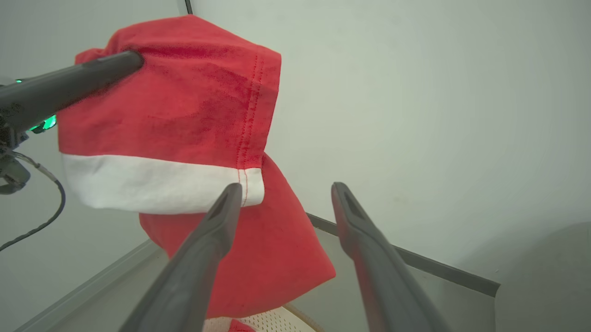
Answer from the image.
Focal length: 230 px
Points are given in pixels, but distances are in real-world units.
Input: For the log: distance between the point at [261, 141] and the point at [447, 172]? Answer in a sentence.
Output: The direct distance between the point at [261, 141] and the point at [447, 172] works out to 469 millimeters.
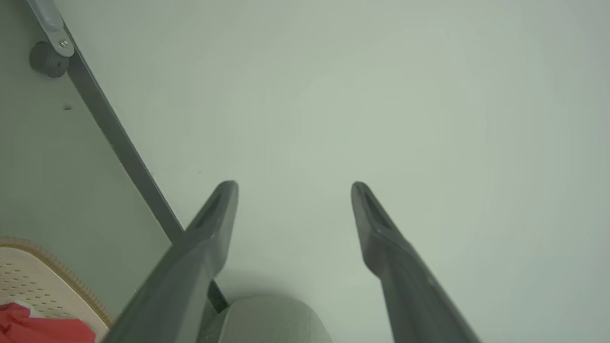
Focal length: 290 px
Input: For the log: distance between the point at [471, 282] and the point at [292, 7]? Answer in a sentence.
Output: The direct distance between the point at [471, 282] and the point at [292, 7] works out to 767 millimeters.
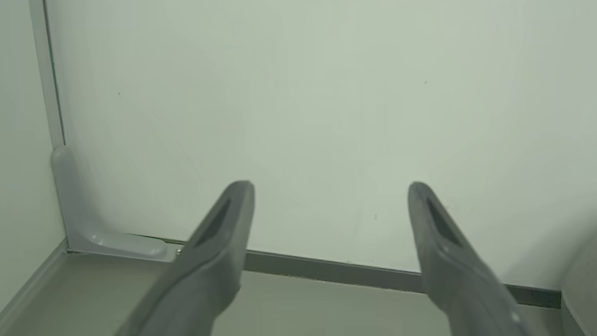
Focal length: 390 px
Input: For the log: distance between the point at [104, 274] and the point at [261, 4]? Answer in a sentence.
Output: The direct distance between the point at [104, 274] and the point at [261, 4] works out to 550 millimeters.
